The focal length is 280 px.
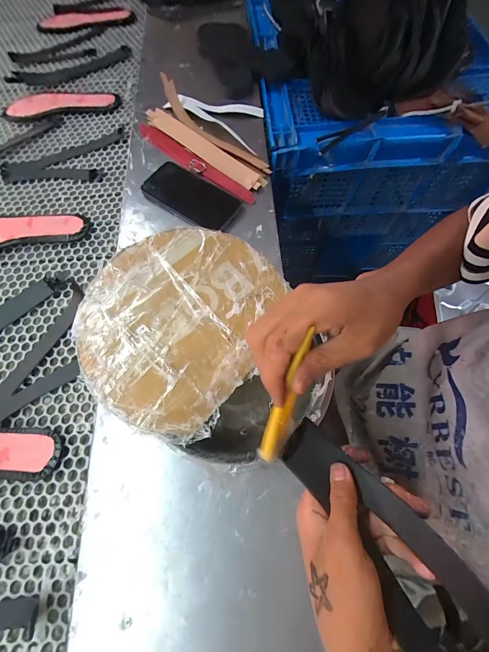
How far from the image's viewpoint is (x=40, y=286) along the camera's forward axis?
1.397 feet

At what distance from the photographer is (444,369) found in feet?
1.013

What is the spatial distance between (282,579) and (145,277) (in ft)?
1.102

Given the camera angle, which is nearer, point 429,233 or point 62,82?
point 429,233

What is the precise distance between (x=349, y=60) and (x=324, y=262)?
0.470 m

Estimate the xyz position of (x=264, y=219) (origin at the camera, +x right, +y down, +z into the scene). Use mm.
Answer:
(30, -163, 433)

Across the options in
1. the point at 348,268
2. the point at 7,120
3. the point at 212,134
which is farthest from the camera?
the point at 348,268

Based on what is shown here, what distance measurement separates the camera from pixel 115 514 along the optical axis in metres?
0.300

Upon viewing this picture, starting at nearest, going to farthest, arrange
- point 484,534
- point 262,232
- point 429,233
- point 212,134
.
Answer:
point 484,534 < point 429,233 < point 262,232 < point 212,134

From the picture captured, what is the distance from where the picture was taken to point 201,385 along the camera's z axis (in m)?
0.278

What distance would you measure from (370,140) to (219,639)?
0.709m

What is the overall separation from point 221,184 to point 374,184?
0.346m

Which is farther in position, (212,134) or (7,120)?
(7,120)

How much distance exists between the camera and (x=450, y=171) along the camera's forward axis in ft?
1.861

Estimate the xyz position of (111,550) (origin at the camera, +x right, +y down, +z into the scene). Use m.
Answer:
(-0.136, 0.230, 0.288)

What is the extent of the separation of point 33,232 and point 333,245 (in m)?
0.689

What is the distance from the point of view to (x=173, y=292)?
12.20 inches

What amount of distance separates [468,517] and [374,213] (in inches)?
24.26

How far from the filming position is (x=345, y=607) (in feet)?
0.596

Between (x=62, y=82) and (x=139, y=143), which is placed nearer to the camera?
(x=139, y=143)

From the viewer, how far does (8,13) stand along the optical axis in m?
0.729

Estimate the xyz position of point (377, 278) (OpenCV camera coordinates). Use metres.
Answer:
(0.114, -0.041, 0.241)

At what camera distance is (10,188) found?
505 mm
